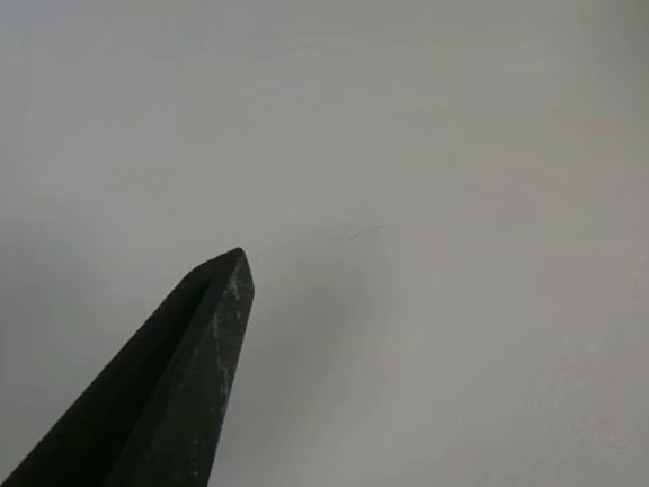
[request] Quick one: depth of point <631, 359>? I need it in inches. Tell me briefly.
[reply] 9.3 inches.
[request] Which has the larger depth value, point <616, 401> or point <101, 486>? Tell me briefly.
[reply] Point <616, 401> is the more distant one.
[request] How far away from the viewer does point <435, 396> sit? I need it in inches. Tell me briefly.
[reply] That's 9.4 inches.
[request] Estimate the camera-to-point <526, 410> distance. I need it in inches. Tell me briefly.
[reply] 9.3 inches, roughly.
